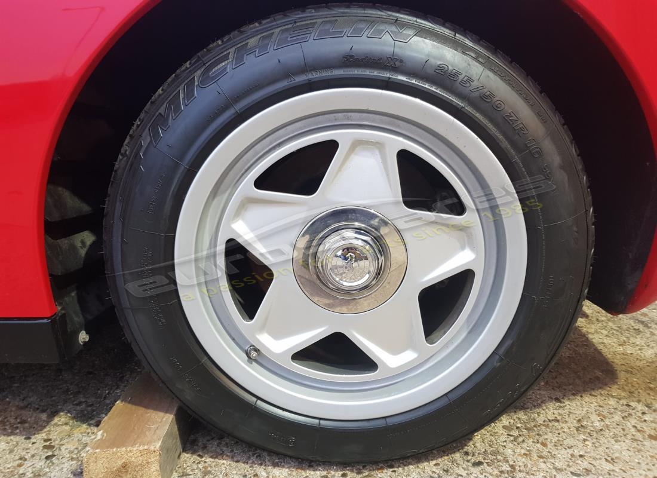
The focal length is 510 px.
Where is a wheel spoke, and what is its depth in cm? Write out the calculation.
Pixel: (287, 320)
Edges: (264, 352), (306, 296)
Size in the image = √((306 − 264)² + (352 − 296)²) = 70 px
Actual size ≈ 9.2 cm
Depth = focal length × actual size / size in the image = 510 × 9.2 / 70 = 67.0 cm
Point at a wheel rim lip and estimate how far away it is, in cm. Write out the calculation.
Pixel: (238, 357)
Edges: (309, 94), (348, 417)
Size in the image = √((348 − 309)² + (417 − 94)²) = 325 px
Actual size ≈ 42.5 cm
Depth = focal length × actual size / size in the image = 510 × 42.5 / 325 = 66.7 cm
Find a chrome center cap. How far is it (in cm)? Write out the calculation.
Pixel: (350, 260)
Edges: (294, 265), (405, 254)
Size in the image = √((405 − 294)² + (265 − 254)²) = 112 px
Actual size ≈ 14.4 cm
Depth = focal length × actual size / size in the image = 510 × 14.4 / 112 = 65.6 cm
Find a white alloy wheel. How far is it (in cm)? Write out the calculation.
Pixel: (348, 256)
Edges: (177, 262), (524, 251)
Size in the image = √((524 − 177)² + (262 − 251)²) = 347 px
Actual size ≈ 44.7 cm
Depth = focal length × actual size / size in the image = 510 × 44.7 / 347 = 65.7 cm
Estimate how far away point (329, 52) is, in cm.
60.2
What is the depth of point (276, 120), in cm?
61.5
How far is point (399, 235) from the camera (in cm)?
65.2
